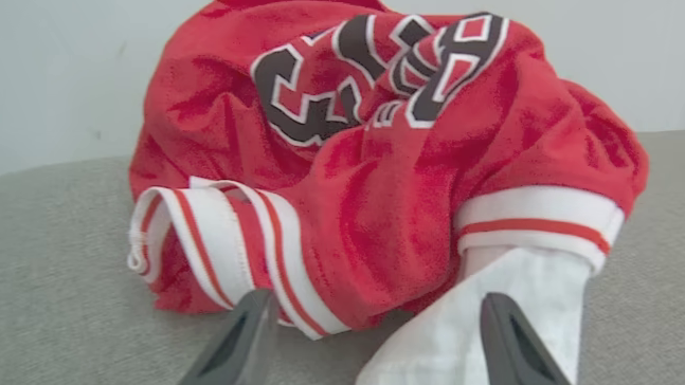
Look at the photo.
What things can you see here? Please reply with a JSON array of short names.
["red jersey with white trim", "white fabric", "grey fabric surface", "pale wall", "dark gripper fingers"]
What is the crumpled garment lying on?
The crumpled garment is lying on a grey surface.
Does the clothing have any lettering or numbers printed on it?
Yes, there are dark characters with white outlines printed on it.
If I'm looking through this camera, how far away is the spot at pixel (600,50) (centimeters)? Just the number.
88.2
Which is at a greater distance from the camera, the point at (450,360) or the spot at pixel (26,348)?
spot at pixel (26,348)
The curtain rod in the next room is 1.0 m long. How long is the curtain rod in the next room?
1.0 m long
